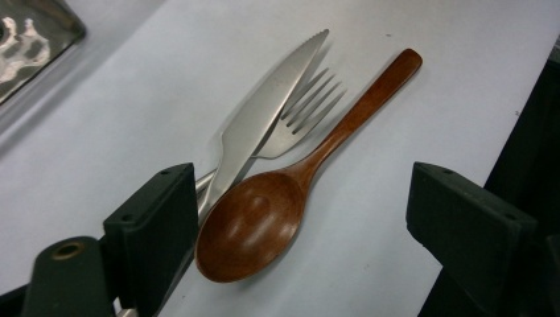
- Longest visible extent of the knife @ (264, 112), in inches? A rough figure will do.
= 4
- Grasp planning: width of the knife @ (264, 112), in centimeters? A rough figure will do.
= 2
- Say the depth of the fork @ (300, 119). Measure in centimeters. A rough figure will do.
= 17
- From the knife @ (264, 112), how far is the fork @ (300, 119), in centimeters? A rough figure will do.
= 2
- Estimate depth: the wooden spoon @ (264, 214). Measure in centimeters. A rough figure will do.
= 15
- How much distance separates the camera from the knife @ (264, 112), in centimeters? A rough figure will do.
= 17
